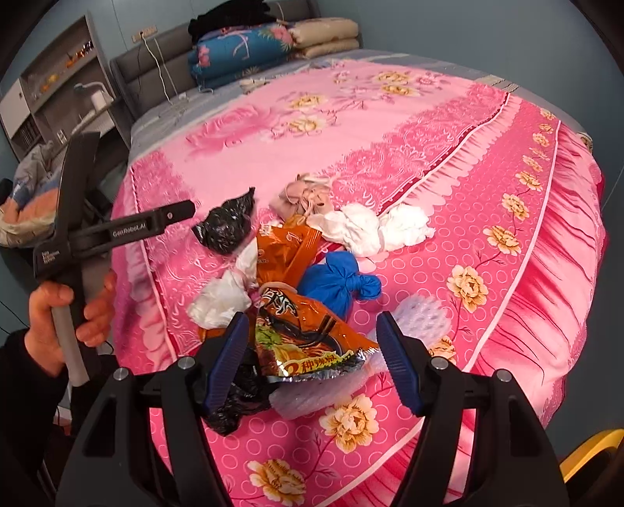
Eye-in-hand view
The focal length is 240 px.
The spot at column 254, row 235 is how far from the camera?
29.4cm

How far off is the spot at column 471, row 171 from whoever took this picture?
30.3cm

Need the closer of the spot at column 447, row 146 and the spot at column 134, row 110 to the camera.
The spot at column 447, row 146

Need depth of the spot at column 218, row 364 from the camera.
8.2cm

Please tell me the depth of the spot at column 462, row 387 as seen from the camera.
6.3cm

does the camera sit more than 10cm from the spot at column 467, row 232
Yes

